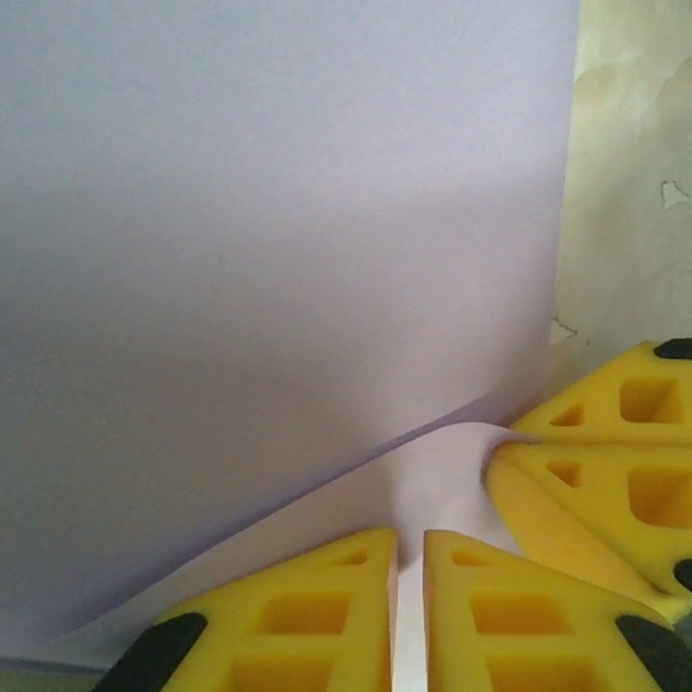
horizontal and vertical gripper correction for the paper @ x=257, y=227: 1.8 cm left, 5.6 cm up
